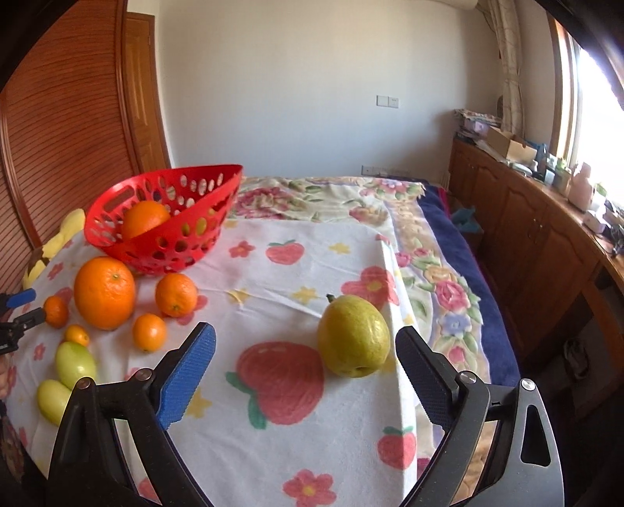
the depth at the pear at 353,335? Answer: Roughly 0.154 metres
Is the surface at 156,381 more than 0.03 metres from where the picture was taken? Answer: Yes
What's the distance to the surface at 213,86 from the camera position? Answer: Roughly 1.504 metres
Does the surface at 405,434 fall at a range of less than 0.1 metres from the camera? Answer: No
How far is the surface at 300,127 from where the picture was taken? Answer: Roughly 1.706 metres
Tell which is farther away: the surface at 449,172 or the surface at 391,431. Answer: The surface at 449,172
